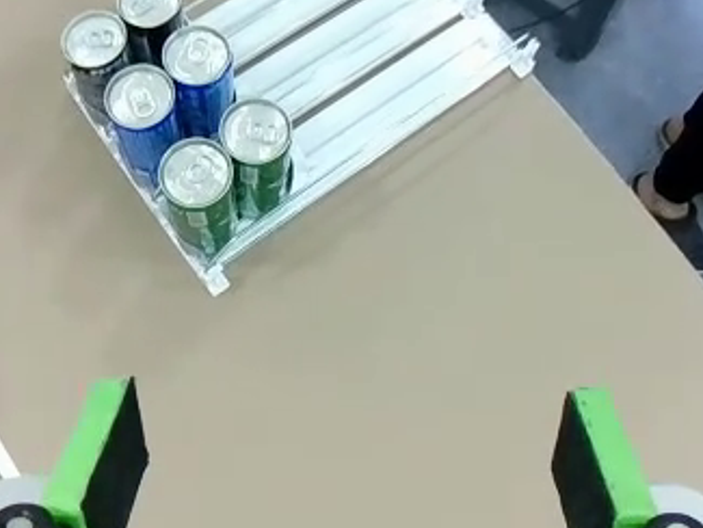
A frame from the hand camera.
| the spot at pixel x=74, y=403 camera depth | 61.6 centimetres |
| the spot at pixel x=675, y=11 camera distance | 185.6 centimetres |
| distance from the spot at pixel x=680, y=94 to the spot at pixel x=675, y=11 | 24.7 centimetres |
| camera distance difference the spot at pixel x=606, y=37 vs the spot at pixel x=360, y=5 | 107.7 centimetres |
| the spot at pixel x=273, y=137 vs the spot at pixel x=680, y=94 nearer camera | the spot at pixel x=273, y=137 |
| the spot at pixel x=74, y=403 distance from the spot at pixel x=360, y=5 | 45.6 centimetres |
| the spot at pixel x=269, y=462 camera range | 62.1 centimetres |
| range the spot at pixel x=269, y=462 to the spot at pixel x=273, y=137 | 26.3 centimetres |
